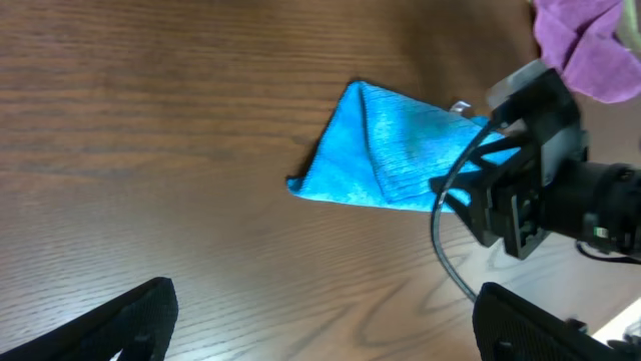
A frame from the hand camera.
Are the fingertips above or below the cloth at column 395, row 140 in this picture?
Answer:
below
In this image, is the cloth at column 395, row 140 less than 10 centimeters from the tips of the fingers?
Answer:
no
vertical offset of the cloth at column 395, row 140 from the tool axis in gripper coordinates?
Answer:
down by 4.9 centimeters
